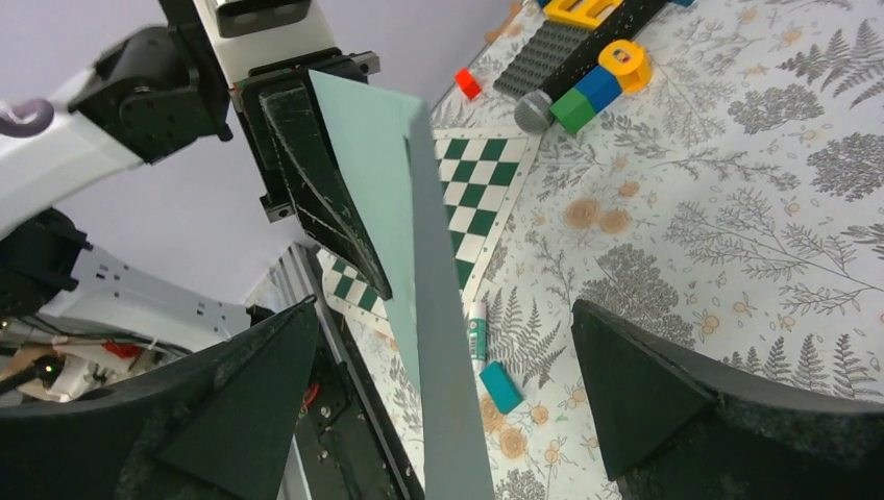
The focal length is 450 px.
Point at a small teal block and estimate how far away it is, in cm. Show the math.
Location: (505, 395)
Endpoints: (486, 365), (513, 408)
Apparent size = sqrt((513 - 486)^2 + (408 - 365)^2) = 51 px
Physical size: about 5.1 cm
Depth = focal length * physical size / apparent size = 450 * 5.1 / 51 = 45.0 cm
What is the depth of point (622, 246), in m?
0.458
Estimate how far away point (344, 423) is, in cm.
59.2
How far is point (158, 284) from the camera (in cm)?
49.2
